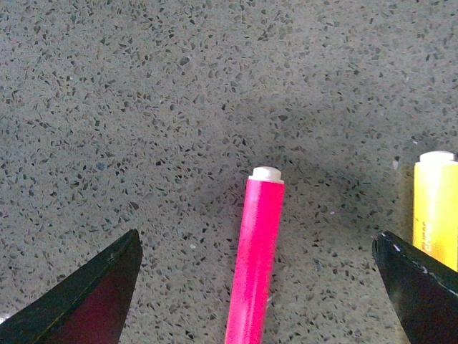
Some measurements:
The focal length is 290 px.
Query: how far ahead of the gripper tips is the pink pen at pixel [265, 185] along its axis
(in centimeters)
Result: Approximately 2.0 centimeters.
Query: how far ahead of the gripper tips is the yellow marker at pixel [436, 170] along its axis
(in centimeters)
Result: Approximately 2.1 centimeters.
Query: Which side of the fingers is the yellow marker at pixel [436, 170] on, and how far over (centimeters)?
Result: 7.3 centimeters to the right, more or less.
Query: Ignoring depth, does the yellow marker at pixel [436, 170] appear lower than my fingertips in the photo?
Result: No.
